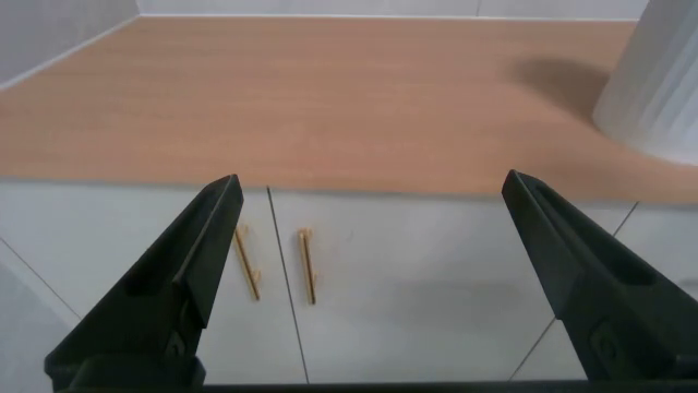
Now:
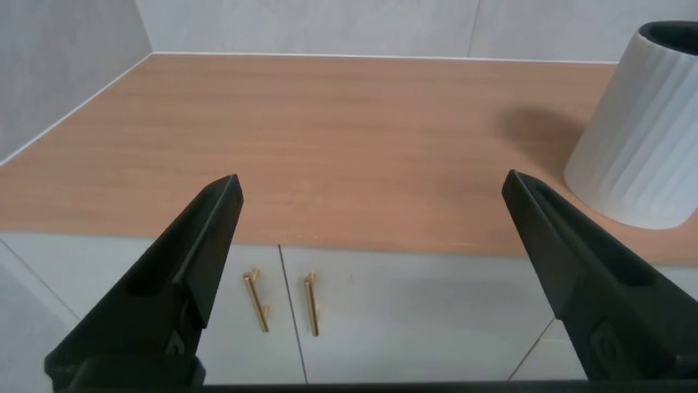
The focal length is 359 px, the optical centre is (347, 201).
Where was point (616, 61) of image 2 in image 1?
[637, 19]
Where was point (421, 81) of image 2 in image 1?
[427, 36]
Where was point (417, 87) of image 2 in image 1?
[423, 42]
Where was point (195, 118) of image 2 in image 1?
[181, 69]
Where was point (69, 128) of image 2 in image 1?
[42, 79]
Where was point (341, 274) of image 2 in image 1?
[340, 228]
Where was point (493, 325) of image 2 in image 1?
[511, 292]
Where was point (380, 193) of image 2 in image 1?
[383, 135]
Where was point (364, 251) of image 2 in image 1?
[366, 196]
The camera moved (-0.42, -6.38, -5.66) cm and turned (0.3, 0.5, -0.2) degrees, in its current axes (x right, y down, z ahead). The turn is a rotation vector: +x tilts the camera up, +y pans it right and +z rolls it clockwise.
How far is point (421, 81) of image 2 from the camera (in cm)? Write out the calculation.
In image 1: (427, 36)
Lens distortion: small
Without the rotation = (427, 36) rotated by (-0.3, -0.5, 0.2) degrees = (424, 39)
Parallax in y = 39 - 81 = -42 px
Pixels from centre = 39 - 201 = -162 px
Depth = (focal length * move down - pixels from centre * move ahead) / parallax = (359 * (-6.38) - (-162) * (-5.66)) / (-42) = (-2290.42 - 916.92) / (-42) = -3207.34 / (-42) = 76.4 cm
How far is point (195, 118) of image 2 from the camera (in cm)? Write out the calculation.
In image 1: (181, 69)
Lens distortion: small
Without the rotation = (181, 69) rotated by (-0.3, -0.5, 0.2) degrees = (178, 70)
Parallax in y = 70 - 118 = -48 px
Pixels from centre = 70 - 201 = -131 px
Depth = (focal length * move down - pixels from centre * move ahead) / parallax = (359 * (-6.38) - (-131) * (-5.66)) / (-48) = (-2290.42 - 741.46) / (-48) = -3031.88 / (-48) = 63.2 cm
